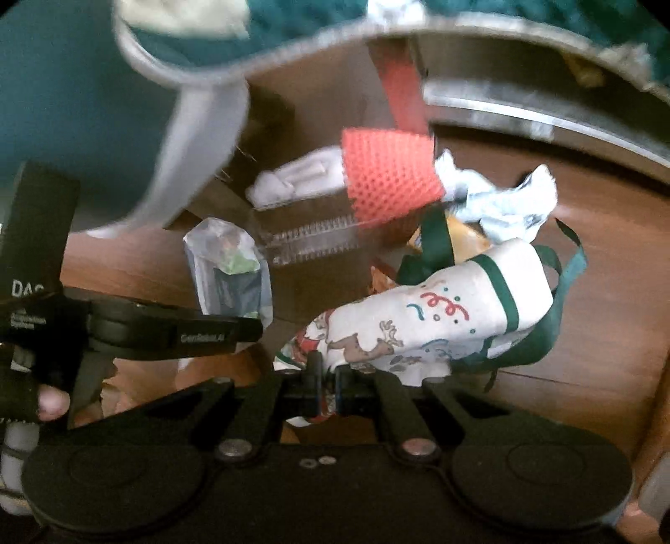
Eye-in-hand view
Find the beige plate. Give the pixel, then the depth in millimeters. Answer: There isn't a beige plate in this view.
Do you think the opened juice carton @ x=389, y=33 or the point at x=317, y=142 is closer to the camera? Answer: I'd need a view that shows the opened juice carton, and this one doesn't.
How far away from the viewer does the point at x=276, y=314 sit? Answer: 365 millimetres
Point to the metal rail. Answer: x=523, y=113
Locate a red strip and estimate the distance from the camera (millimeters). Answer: x=402, y=91, 211 millimetres
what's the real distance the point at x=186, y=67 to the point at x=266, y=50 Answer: 40 millimetres
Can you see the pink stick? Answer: no
